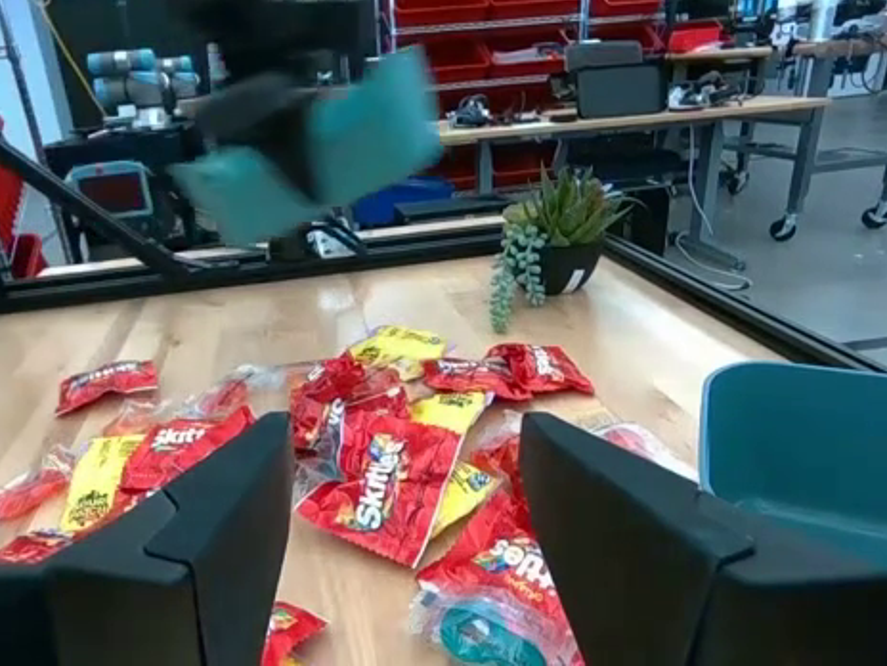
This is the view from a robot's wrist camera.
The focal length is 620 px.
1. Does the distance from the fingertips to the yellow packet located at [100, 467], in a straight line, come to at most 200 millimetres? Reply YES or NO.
NO
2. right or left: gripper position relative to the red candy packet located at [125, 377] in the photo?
right
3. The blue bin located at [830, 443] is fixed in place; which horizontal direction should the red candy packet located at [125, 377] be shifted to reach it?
right
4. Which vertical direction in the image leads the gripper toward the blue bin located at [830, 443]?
down
